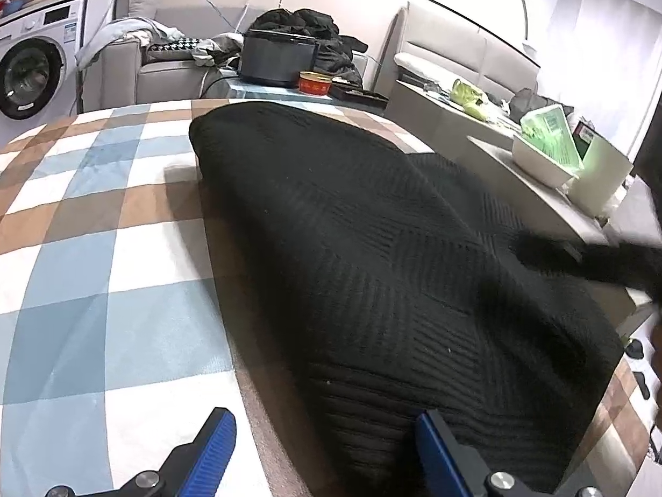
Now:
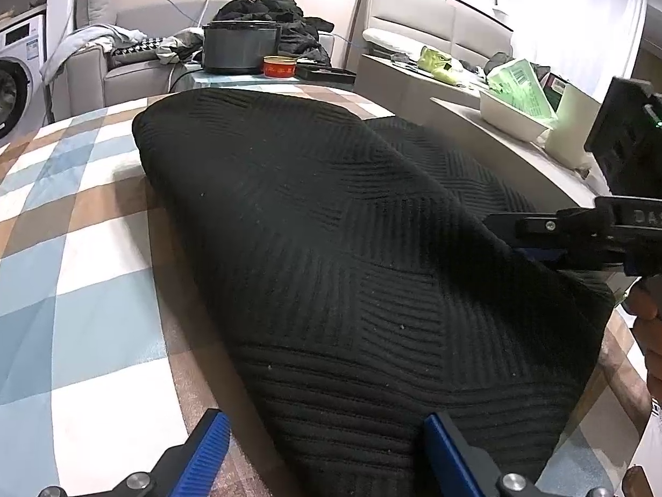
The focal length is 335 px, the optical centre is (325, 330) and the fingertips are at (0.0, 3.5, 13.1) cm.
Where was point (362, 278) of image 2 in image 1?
[412, 306]
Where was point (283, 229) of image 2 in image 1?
[342, 253]
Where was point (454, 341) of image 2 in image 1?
[489, 370]
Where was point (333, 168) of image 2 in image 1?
[382, 198]
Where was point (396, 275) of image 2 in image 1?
[440, 307]
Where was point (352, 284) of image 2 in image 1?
[404, 310]
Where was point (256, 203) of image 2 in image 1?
[316, 225]
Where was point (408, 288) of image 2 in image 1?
[451, 319]
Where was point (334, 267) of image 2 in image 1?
[388, 293]
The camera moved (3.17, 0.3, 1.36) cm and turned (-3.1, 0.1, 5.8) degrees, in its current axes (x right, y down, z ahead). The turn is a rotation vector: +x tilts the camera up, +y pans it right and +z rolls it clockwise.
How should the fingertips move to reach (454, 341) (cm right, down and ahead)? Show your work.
In image 1: (489, 370)
Lens distortion: too large to triangulate
Depth ≈ 14.9 cm
Right of the camera ≈ 6.0 cm
Down from the camera ≈ 0.5 cm
From the fingertips = (right, down, depth) - fingertips = (6.0, 0.5, 14.9) - (0.0, 3.5, 13.1) = (6.0, -3.0, 1.8) cm
Between the fingers? no
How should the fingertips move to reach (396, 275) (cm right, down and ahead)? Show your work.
In image 1: (440, 307)
Lens distortion: too large to triangulate
Depth ≈ 16.8 cm
Right of the camera = (x - centre x) * depth / focal length = (396 - 325) * 16.8 / 335 = 3.6 cm
Down from the camera = (y - centre y) * depth / focal length = (275 - 330) * 16.8 / 335 = -2.8 cm
From the fingertips = (right, down, depth) - fingertips = (3.6, -2.8, 16.8) - (0.0, 3.5, 13.1) = (3.6, -6.3, 3.7) cm
Between the fingers? no
